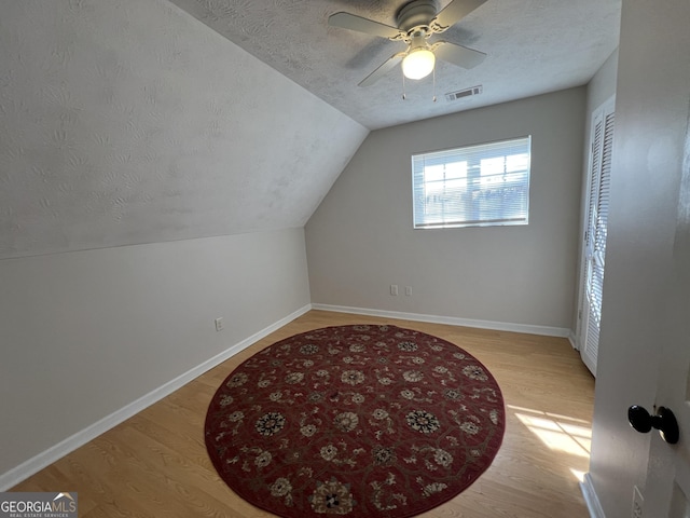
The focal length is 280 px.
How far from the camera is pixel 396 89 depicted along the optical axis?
2.40 m

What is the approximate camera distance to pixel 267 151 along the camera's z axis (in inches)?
99.9

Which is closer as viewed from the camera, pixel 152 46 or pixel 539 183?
pixel 152 46

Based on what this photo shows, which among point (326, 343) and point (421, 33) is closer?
point (421, 33)

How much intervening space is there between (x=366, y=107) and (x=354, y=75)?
2.12 feet

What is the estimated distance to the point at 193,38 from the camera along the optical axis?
1.52m

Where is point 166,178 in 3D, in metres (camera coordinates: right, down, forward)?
(-1.26, -0.57, 2.00)

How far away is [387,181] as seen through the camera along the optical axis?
3539 mm

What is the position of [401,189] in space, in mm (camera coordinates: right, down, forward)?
(695, -854, 3475)

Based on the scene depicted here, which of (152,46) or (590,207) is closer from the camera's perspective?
(152,46)

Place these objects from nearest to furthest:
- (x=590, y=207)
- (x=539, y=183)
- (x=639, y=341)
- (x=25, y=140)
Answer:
(x=639, y=341) → (x=25, y=140) → (x=590, y=207) → (x=539, y=183)

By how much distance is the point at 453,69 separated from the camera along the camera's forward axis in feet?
6.95

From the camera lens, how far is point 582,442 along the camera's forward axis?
1.65 meters

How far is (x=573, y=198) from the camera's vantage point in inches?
107

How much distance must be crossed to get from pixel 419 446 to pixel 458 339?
62.1 inches

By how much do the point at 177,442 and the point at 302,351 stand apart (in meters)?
1.32

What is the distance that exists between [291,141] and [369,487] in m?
2.64

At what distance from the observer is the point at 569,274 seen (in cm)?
282

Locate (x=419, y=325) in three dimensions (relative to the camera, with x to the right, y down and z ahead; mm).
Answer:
(922, 816, 3482)

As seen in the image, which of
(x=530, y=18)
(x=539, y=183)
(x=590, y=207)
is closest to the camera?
(x=530, y=18)

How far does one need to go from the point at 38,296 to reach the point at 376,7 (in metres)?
2.58

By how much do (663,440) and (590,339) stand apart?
2.21m

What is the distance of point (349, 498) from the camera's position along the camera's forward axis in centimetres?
141
